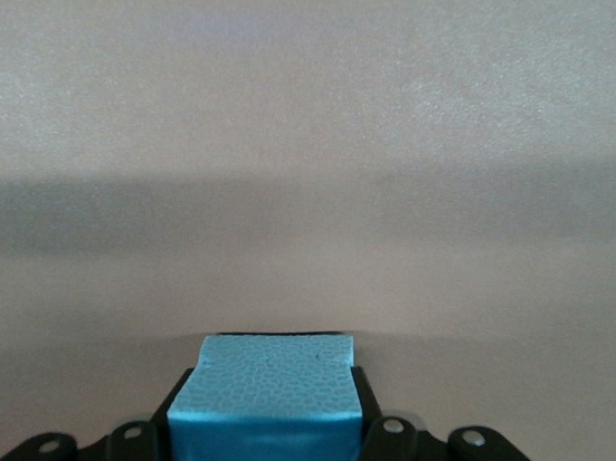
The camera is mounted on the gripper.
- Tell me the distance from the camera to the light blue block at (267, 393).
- Maybe 0.125 m.
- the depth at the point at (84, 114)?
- Approximately 0.162 m.
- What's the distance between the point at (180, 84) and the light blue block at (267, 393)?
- It comes to 0.114 m.
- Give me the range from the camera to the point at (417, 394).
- Around 0.187 m.
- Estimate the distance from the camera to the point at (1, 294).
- It's about 0.174 m away.
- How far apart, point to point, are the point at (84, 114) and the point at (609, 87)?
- Close to 0.200 m.
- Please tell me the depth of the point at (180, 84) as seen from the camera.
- 0.161 m from the camera.
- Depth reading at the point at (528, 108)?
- 0.165 m from the camera.
